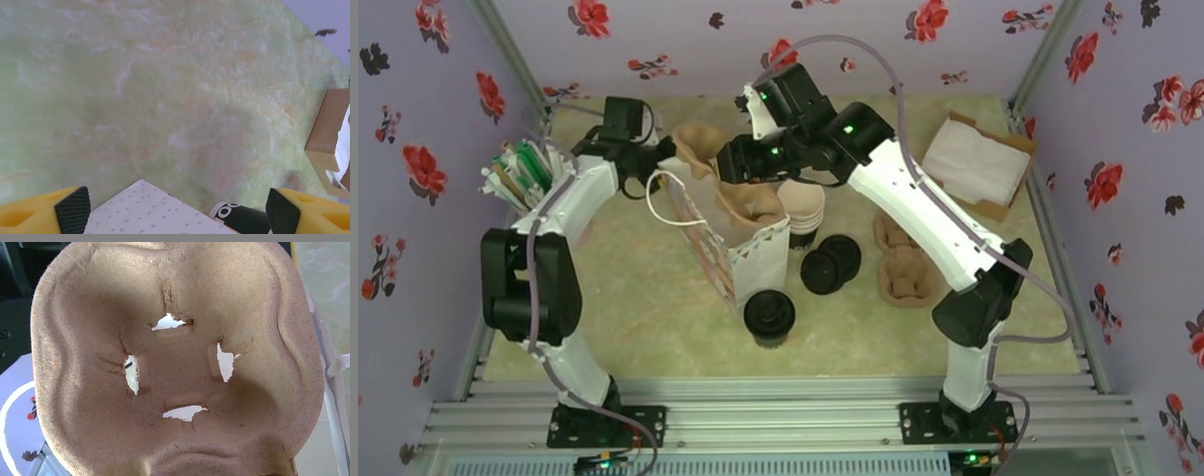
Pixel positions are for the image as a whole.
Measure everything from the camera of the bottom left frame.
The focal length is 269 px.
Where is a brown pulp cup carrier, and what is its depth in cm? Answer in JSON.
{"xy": [171, 363], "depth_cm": 11.4}
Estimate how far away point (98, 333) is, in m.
0.10
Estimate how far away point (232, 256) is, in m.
0.09
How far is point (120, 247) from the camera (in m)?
0.09
